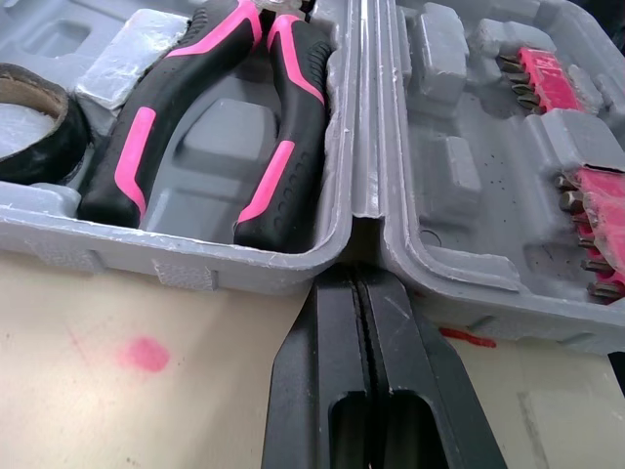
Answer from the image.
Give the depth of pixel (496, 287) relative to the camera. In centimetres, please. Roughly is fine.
8 centimetres.
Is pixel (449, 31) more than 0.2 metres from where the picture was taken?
No.
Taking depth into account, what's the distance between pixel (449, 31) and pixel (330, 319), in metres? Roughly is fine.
0.14 metres.
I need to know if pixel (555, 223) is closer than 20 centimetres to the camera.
Yes.
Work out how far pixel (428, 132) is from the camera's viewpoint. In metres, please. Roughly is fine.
0.13 metres.
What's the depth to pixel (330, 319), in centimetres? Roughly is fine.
7 centimetres.
